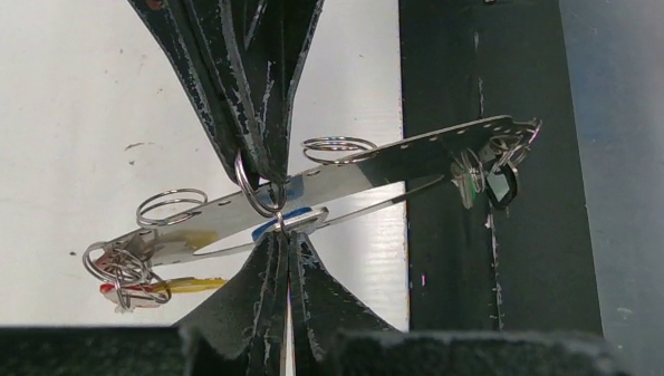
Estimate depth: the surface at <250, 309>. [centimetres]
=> around 8.5 cm
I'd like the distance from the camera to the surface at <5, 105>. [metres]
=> around 0.440 m
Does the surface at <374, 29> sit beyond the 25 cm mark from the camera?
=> yes
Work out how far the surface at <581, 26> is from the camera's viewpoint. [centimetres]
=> around 40.4 cm
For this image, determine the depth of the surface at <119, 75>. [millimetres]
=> around 435 mm
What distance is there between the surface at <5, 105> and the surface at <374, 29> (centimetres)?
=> around 35.6 cm
